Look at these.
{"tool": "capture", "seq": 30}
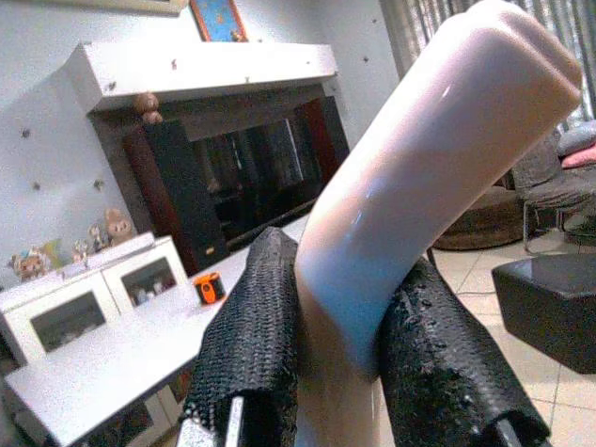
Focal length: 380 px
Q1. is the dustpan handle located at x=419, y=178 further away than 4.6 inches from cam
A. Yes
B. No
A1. B. No

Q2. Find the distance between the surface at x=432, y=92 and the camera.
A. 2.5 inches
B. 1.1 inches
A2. A. 2.5 inches

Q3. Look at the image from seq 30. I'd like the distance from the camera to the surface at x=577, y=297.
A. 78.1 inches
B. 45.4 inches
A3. B. 45.4 inches

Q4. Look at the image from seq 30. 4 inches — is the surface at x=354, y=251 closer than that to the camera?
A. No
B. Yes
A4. B. Yes

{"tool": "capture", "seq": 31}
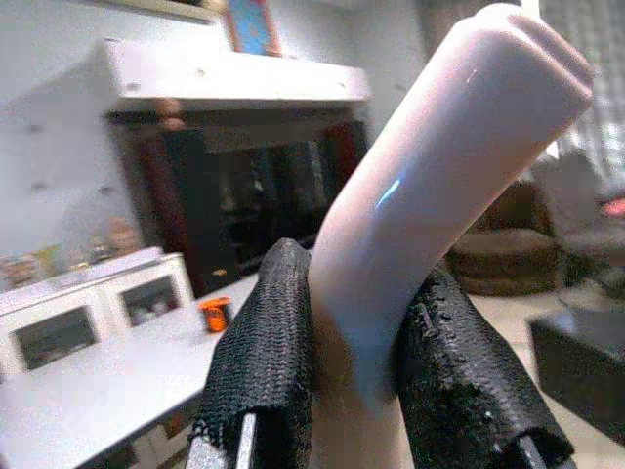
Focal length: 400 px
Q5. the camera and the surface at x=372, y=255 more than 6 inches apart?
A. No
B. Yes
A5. A. No

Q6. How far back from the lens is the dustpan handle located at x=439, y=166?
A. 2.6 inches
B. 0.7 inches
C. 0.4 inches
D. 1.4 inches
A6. A. 2.6 inches

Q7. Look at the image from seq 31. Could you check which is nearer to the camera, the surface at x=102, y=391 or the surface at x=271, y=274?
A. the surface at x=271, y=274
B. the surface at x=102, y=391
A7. A. the surface at x=271, y=274

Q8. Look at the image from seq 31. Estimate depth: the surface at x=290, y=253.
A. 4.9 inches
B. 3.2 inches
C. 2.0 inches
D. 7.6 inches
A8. B. 3.2 inches

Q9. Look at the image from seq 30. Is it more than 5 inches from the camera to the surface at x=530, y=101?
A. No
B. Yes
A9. A. No

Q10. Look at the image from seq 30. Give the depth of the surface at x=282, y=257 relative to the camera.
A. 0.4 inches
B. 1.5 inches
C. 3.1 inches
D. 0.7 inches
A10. C. 3.1 inches

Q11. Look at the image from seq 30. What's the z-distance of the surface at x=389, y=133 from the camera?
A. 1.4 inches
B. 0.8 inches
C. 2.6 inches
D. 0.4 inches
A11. C. 2.6 inches

